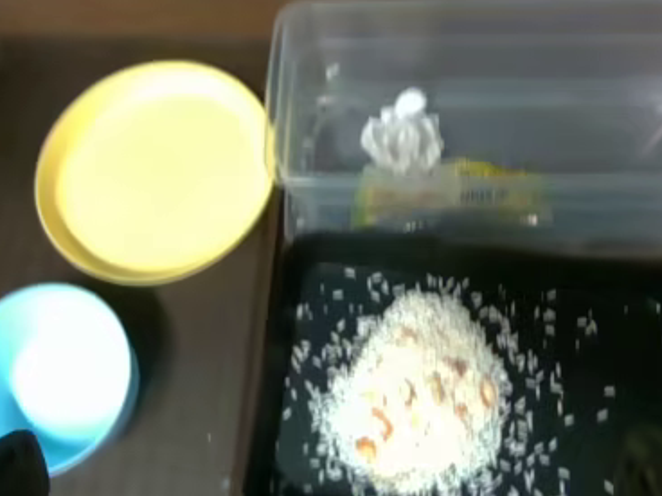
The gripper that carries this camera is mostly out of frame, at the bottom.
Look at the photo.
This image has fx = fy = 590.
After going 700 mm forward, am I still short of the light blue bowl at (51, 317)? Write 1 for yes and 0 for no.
0

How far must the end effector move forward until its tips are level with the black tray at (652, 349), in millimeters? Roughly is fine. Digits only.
255

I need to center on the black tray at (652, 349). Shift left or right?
right

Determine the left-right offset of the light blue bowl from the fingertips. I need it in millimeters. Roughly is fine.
188 to the left

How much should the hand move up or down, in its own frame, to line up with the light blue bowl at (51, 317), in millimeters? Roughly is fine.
128 down

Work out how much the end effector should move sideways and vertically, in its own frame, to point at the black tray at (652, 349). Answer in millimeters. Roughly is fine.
217 to the right and 137 down

